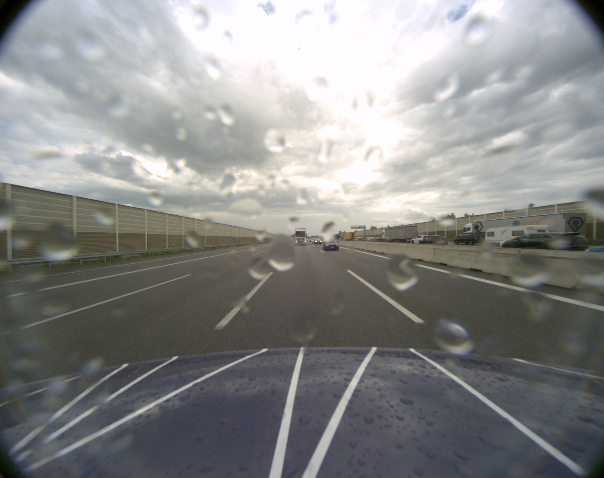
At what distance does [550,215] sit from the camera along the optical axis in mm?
27288

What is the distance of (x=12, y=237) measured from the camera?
14.0m

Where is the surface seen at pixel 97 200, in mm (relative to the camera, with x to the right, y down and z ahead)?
(-19225, -3780, 19788)

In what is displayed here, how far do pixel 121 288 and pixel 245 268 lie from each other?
5.47 metres

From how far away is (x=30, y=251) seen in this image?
1495cm

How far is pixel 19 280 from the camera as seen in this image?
10439 mm

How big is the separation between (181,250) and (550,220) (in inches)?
2002

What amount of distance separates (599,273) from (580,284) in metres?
0.43

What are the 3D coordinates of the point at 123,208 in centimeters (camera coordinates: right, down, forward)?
(-1936, -352, 2289)

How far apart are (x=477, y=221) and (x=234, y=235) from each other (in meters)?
55.4

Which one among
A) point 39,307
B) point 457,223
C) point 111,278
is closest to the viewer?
point 39,307

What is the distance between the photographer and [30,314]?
5.28m

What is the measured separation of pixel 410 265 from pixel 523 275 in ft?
15.7

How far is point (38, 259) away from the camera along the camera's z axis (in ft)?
50.4

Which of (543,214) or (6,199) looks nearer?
(6,199)

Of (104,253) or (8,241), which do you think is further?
(104,253)

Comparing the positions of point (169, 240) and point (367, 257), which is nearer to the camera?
point (367, 257)

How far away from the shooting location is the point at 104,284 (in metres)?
8.78

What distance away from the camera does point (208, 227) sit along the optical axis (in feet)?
141

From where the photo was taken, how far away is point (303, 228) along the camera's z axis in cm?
4986

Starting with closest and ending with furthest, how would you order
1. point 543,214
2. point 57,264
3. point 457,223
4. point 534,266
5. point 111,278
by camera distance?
point 534,266
point 111,278
point 57,264
point 543,214
point 457,223

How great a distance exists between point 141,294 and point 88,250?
60.3 ft

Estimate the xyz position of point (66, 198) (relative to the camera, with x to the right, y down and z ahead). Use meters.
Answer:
(-19.36, -3.51, 17.38)
